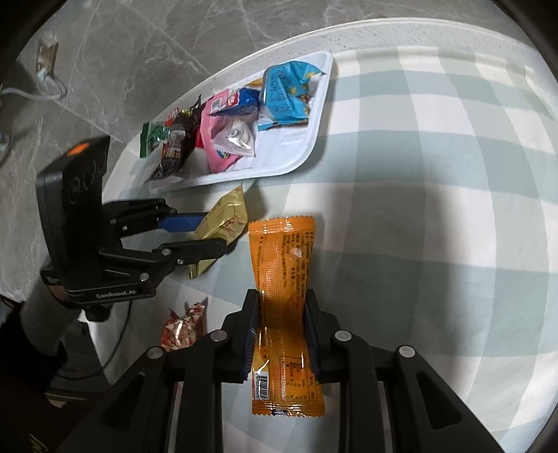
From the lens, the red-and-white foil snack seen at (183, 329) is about 0.155 metres away.
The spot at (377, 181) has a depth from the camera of 0.137 metres.
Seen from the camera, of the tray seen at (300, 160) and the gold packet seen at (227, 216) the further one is the gold packet.
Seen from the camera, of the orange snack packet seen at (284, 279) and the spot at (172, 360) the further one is the orange snack packet seen at (284, 279).
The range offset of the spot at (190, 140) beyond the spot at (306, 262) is 0.113 metres.
